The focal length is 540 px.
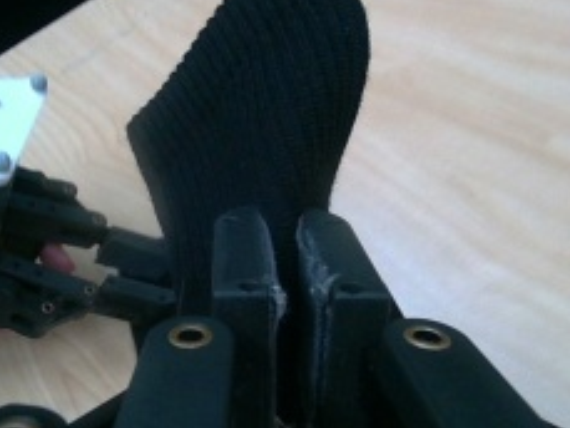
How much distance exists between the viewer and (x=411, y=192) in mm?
313

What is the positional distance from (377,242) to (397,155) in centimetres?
6.5

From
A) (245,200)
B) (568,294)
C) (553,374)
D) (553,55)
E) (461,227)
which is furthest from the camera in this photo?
(553,55)

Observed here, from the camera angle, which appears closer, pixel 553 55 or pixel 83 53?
pixel 553 55

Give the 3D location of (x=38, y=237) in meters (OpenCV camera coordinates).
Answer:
(-0.120, 0.011, 0.252)

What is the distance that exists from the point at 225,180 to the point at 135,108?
1.000 feet

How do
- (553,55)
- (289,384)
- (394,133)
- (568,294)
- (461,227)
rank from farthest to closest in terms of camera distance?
(553,55) → (394,133) → (461,227) → (568,294) → (289,384)

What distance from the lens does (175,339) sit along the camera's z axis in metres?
0.07

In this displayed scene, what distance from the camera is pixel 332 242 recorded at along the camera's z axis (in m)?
0.09

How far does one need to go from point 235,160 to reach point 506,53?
320 millimetres

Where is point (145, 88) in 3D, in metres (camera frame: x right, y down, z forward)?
(-0.107, -0.096, 0.408)

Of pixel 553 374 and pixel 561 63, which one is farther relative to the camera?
pixel 561 63

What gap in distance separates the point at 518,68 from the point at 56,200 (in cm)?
29.7

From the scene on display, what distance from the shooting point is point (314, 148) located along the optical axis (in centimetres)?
10.4

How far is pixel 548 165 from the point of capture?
31.5cm

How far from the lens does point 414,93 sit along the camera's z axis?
1.195 feet

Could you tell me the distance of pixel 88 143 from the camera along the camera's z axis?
37.8cm

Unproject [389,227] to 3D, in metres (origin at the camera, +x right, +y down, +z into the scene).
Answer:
(0.055, 0.008, 0.300)

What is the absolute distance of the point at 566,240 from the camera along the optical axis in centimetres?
28.4

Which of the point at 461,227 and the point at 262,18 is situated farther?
the point at 461,227

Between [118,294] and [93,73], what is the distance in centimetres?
25.3

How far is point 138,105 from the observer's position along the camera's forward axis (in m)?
0.40

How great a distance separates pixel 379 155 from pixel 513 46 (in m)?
0.13
